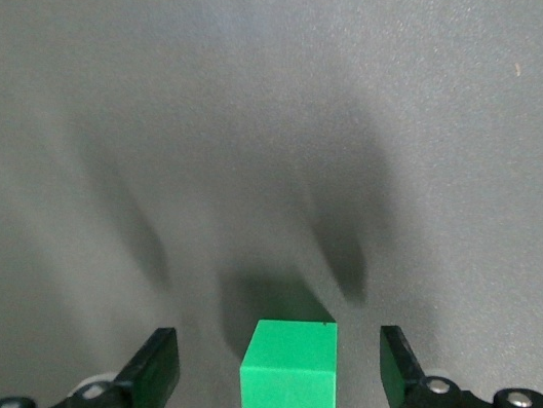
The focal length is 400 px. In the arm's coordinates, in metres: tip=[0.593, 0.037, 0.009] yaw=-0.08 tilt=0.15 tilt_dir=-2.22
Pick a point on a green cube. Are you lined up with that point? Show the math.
Green cube: pixel (289, 383)
Going straight down, the gripper lands at: (280, 357)
Error right in the picture ≈ 0.008 m
Error up in the picture ≈ 0.004 m
Picture right, in the arm's axes = (cos(yaw), sin(yaw)) = (cos(-0.08), sin(-0.08)) = (0.997, -0.080)
Picture up, in the arm's axes = (-sin(yaw), cos(yaw)) = (0.080, 0.997)
Move = error right · picture right + error up · picture up = 0.008 · (0.997, -0.080) + 0.004 · (0.080, 0.997) = (0.008, 0.003) m
Goal = tip + move = (0.593, 0.037) + (0.008, 0.003) = (0.601, 0.040) m
Distance to move = √(0.008² + 0.003²) = 0.009 m
Lined up (within 0.02 m)? 0.009 < 0.02, so yes
